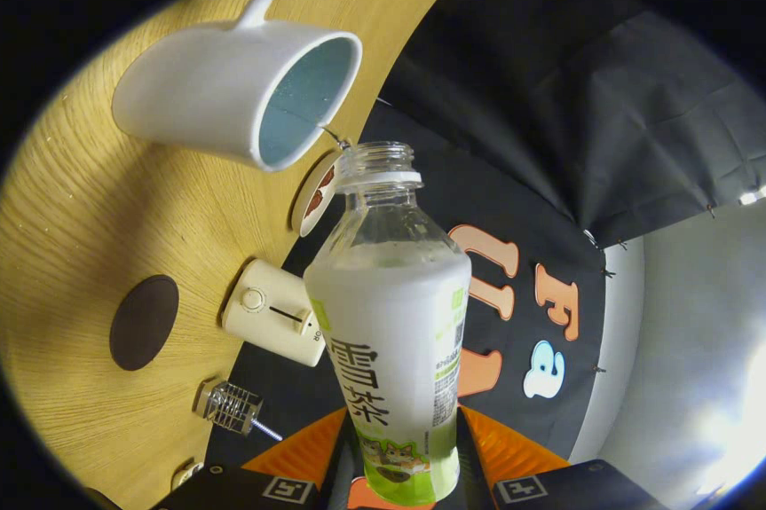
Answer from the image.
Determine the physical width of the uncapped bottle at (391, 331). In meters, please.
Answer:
0.047 meters or so.
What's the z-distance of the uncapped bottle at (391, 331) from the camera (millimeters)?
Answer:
It's 80 millimeters away.
